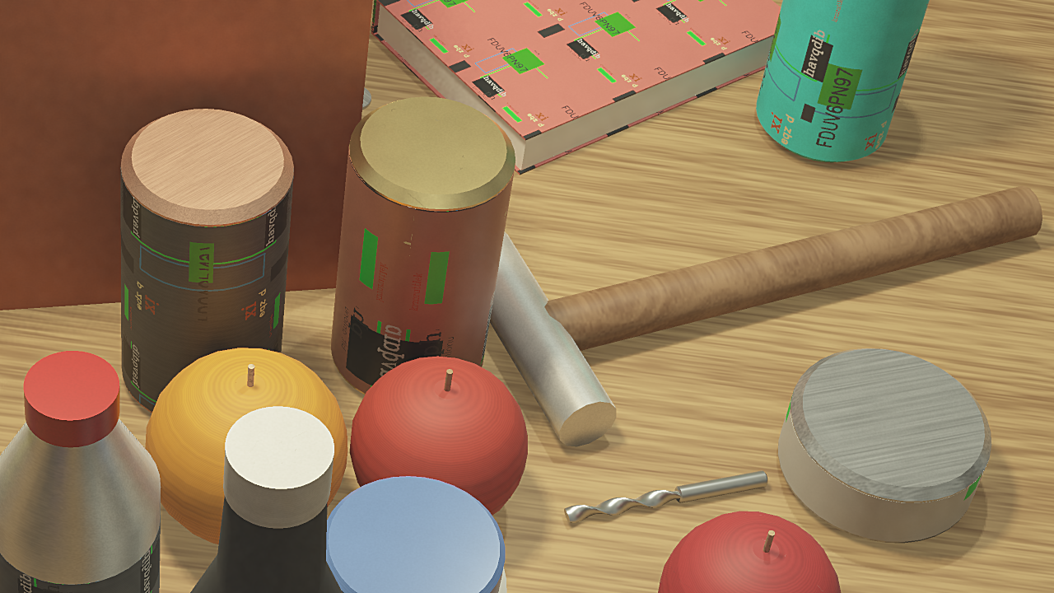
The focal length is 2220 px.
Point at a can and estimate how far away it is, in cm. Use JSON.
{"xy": [201, 244], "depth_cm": 84.0}
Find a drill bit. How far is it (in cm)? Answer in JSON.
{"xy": [669, 496], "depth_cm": 91.6}
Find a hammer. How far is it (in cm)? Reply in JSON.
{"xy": [720, 291], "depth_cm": 98.3}
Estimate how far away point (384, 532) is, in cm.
74.0
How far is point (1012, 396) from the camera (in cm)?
99.0
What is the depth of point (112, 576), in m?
0.737
